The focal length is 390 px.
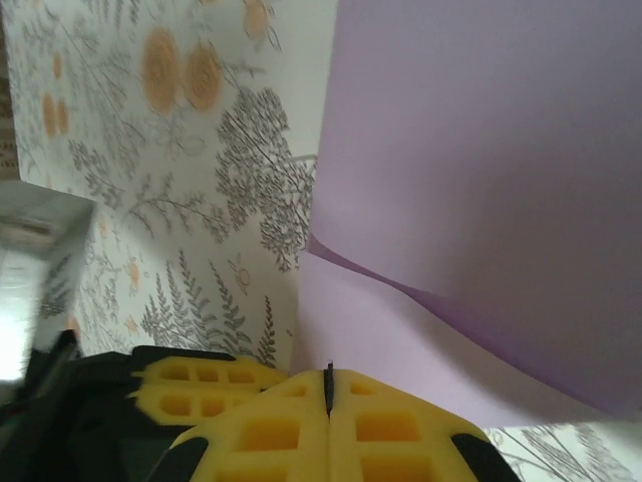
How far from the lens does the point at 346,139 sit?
0.124 metres

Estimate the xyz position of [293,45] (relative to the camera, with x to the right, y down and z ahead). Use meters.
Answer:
(-0.010, -0.067, 0.134)

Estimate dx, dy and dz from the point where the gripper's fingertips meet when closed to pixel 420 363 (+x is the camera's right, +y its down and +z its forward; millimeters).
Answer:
(28, 1, 24)

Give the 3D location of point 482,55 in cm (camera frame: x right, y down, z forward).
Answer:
(3.8, -4.4, 9.3)

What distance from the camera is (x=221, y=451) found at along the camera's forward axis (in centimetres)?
5.9

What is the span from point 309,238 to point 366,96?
0.052 m

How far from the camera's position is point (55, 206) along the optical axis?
0.337 feet

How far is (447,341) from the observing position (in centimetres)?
11.0

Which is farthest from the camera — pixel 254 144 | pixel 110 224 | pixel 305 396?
pixel 110 224

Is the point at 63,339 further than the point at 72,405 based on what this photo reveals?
Yes

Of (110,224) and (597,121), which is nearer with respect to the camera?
(597,121)

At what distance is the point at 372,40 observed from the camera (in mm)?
113

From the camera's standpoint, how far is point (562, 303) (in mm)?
89

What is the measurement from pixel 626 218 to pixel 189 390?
0.131 metres

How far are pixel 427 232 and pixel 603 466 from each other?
67 millimetres

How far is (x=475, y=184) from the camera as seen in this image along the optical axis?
0.098 m

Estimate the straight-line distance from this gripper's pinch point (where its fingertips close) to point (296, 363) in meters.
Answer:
0.066

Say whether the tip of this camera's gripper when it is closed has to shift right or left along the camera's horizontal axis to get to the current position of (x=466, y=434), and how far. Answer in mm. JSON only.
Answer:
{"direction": "right", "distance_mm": 22}

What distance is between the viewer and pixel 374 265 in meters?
0.124

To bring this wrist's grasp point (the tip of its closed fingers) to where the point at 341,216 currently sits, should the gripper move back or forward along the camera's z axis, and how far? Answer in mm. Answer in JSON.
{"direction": "forward", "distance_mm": 37}

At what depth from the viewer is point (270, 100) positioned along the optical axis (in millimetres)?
145

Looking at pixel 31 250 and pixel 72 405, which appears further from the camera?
pixel 72 405

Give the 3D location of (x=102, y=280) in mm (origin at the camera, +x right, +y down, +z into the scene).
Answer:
(-175, 32, 307)

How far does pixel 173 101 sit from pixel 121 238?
117 mm

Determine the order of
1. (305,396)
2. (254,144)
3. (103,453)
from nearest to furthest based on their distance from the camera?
(305,396) < (103,453) < (254,144)

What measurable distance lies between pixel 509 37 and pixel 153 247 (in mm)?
210

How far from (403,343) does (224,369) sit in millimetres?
72
